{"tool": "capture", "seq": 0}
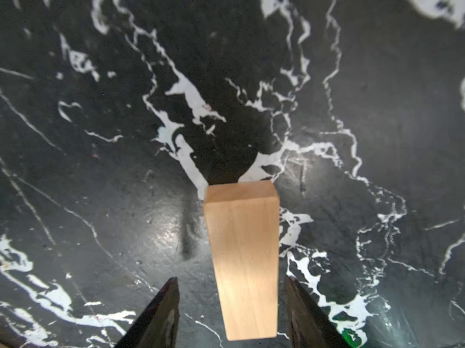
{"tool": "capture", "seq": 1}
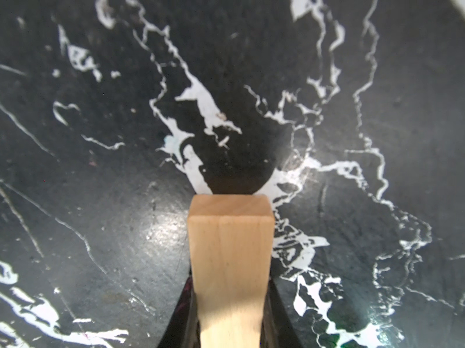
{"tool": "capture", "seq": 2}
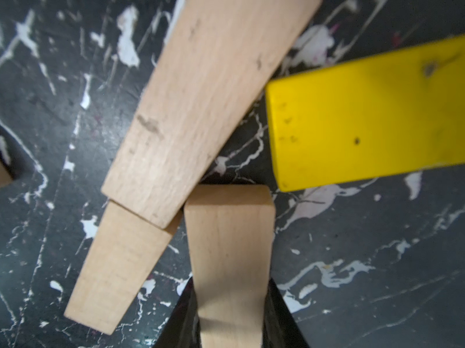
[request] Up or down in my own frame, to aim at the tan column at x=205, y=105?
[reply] up
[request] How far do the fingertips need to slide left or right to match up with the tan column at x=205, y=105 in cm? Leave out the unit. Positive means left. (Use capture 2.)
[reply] +0.8
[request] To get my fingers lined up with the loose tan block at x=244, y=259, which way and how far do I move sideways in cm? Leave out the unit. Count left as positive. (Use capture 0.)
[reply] -0.4
